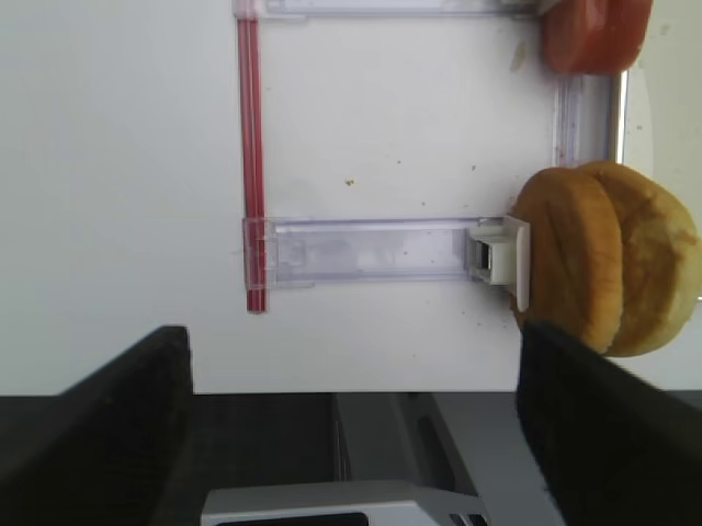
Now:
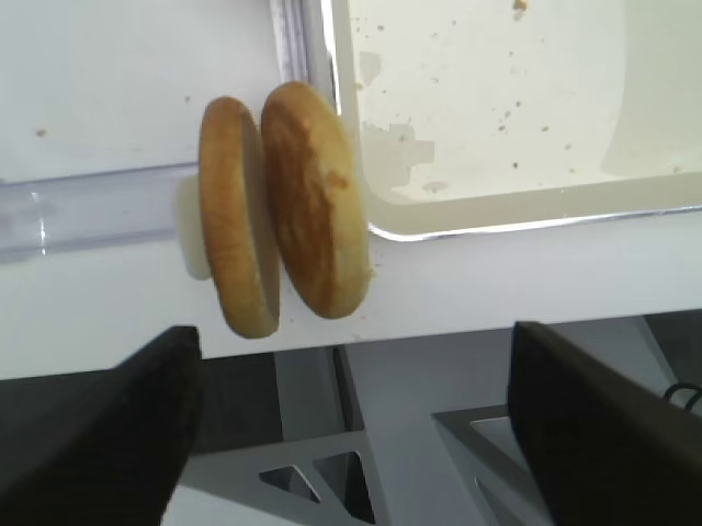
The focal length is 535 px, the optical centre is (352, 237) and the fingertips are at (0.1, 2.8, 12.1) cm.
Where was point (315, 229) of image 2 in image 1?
[638, 277]
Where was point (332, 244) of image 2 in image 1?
[673, 288]
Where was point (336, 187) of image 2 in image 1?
[686, 243]
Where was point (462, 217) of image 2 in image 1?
out of view
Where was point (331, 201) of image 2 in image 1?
[680, 253]
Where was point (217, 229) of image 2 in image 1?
[602, 266]
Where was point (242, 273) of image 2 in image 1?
[615, 302]
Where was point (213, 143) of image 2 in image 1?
[592, 200]
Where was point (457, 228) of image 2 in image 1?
out of view
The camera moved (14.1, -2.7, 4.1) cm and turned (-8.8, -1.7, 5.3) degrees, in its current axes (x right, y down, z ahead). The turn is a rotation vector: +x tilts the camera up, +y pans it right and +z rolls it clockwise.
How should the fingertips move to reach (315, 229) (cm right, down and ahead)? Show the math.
Match in image 1: (638, 277)
Lens distortion: small
With the camera's turn undone = (638, 277) rotated by (8.8, 1.7, -5.3) degrees = (659, 167)
Parallax in x = 659 − 315 = 344 px
Pixels from centre = 659 − 352 = 307 px
Depth = (focal length × move right − pixels from centre × move ahead) ÷ parallax = (535 × 14.1 − 307 × 4.1) ÷ 344 = (7543.5 − 1258.7) ÷ 344 = 6284.8 ÷ 344 = 18.3 cm
Right of the camera = (x − centre x) × depth ÷ focal length = (315 − 352) × 18.3 ÷ 535 = -1.3 cm
Down from the camera = (y − centre y) × depth ÷ focal length = (229 − 237) × 18.3 ÷ 535 = -0.3 cm
Offset = (right, down, depth) − fingertips = (-1.3, -0.3, 18.3) − (0.1, 2.8, 12.1) = (-1.4, -3.1, 6.2) cm
If I closed now, would that point be between the fingertips? no
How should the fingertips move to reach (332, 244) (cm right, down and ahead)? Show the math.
Match in image 1: (673, 288)
Lens distortion: small
With the camera's turn undone = (673, 288) rotated by (8.8, 1.7, -5.3) degrees = (695, 175)
Parallax in x = 695 − 332 = 363 px
Pixels from centre = 695 − 352 = 343 px
Depth = (focal length × move right − pixels from centre × move ahead) ÷ parallax = (535 × 14.1 − 343 × 4.1) ÷ 363 = (7543.5 − 1406.3) ÷ 363 = 6137.2 ÷ 363 = 16.9 cm
Right of the camera = (x − centre x) × depth ÷ focal length = (332 − 352) × 16.9 ÷ 535 = -0.6 cm
Down from the camera = (y − centre y) × depth ÷ focal length = (244 − 237) × 16.9 ÷ 535 = 0.2 cm
Offset = (right, down, depth) − fingertips = (-0.6, 0.2, 16.9) − (0.1, 2.8, 12.1) = (-0.7, -2.6, 4.8) cm
If I closed now, would that point be between the fingertips? no
